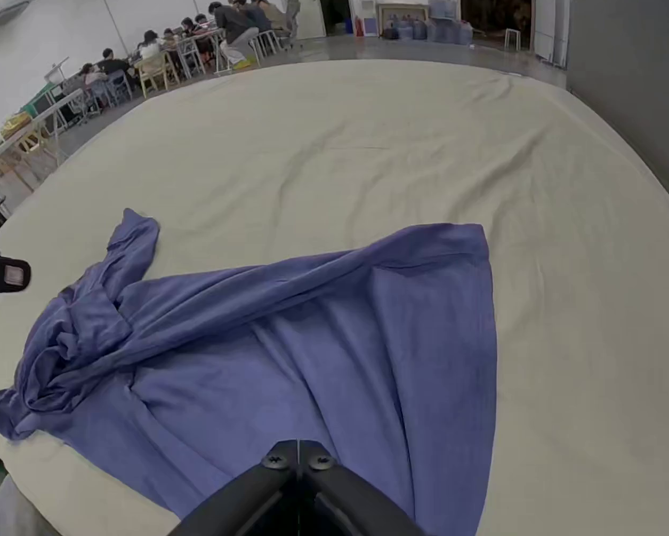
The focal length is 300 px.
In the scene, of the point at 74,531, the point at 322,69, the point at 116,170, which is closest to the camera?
the point at 74,531

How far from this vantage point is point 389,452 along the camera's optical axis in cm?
18.7

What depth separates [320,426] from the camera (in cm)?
20.3

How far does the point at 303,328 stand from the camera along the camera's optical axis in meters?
0.26

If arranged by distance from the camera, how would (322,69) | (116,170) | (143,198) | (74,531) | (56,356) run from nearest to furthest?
(74,531), (56,356), (143,198), (116,170), (322,69)

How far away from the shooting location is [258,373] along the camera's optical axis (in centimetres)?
23.6

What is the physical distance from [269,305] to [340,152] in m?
0.31

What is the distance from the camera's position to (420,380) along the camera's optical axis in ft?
0.73

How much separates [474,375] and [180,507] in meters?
0.25

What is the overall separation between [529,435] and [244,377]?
24.0 centimetres

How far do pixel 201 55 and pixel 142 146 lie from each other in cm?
503.0

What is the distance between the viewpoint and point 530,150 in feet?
1.54

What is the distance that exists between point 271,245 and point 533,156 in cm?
47.9

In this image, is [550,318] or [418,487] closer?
[418,487]

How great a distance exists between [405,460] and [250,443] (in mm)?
116

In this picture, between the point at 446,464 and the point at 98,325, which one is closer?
the point at 446,464

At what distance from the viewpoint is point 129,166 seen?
61.2 centimetres

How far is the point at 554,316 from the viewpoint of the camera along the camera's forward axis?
0.817 feet

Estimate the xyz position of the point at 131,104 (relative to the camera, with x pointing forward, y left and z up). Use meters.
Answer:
(4.119, 3.437, 3.069)

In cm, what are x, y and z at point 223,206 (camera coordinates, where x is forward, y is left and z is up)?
(41.1, 15.6, 9.1)

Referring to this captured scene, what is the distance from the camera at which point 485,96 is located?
0.67 meters

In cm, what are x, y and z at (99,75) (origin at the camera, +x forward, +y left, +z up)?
(383.8, 419.2, 390.7)
